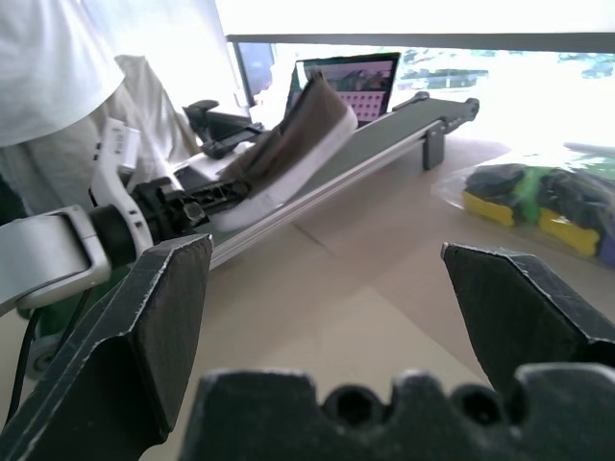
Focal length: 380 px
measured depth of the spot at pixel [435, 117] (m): 0.549
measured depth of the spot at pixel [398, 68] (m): 0.837
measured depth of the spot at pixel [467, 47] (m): 0.749
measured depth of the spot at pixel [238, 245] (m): 0.393
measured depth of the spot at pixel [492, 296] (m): 0.080
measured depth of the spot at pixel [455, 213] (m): 0.467
